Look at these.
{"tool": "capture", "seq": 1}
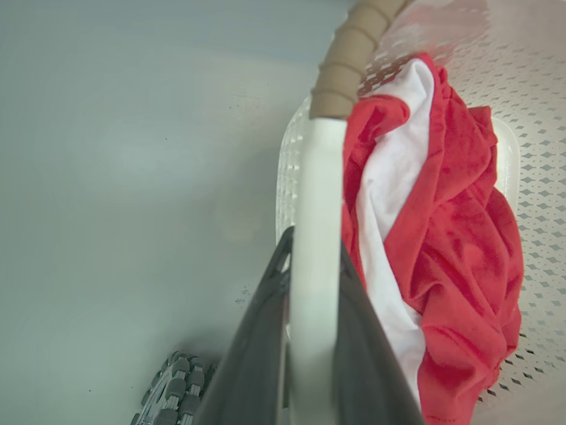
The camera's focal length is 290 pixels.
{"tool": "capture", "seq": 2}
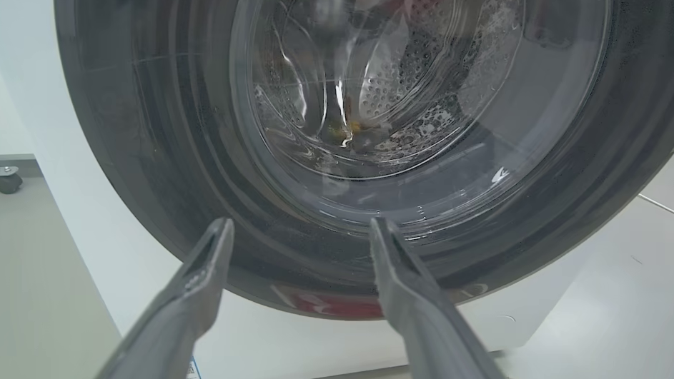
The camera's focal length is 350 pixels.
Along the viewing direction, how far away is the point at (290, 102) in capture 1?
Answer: 36.0cm, roughly.
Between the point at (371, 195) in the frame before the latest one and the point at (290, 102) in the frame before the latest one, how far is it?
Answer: They're about 25.6cm apart.
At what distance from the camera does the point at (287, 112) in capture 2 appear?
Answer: The point at (287, 112) in capture 2 sits about 30.7cm away.
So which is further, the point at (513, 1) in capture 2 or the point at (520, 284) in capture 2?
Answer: The point at (520, 284) in capture 2 is farther.
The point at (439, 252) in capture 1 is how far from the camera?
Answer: Around 14.8cm.
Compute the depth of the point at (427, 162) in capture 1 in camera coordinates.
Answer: Roughly 14.6cm from the viewpoint.
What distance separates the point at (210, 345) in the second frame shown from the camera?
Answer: Around 40.6cm.
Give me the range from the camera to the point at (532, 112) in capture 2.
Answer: About 35.2cm from the camera.
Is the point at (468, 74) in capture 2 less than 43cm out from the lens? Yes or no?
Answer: yes
